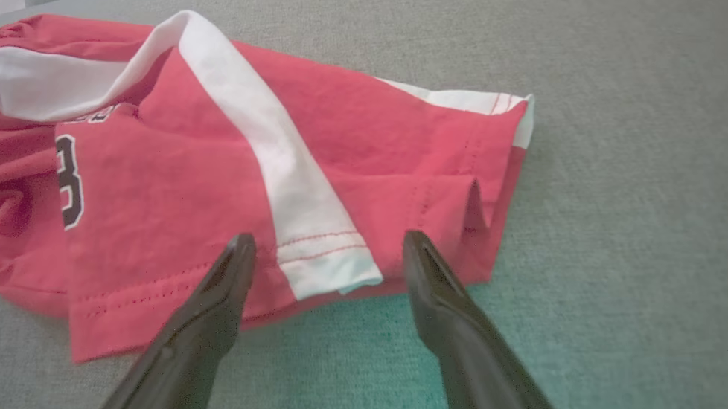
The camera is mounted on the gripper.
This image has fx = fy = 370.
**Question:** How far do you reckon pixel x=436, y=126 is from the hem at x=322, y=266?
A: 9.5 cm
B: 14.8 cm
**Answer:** A

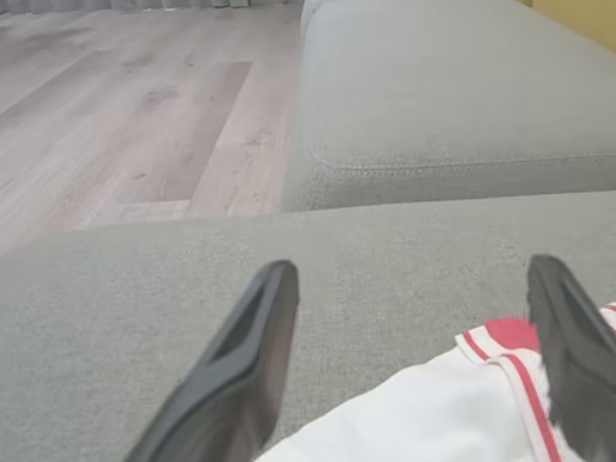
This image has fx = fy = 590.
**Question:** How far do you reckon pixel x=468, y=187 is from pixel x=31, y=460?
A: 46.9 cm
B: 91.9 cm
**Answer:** A

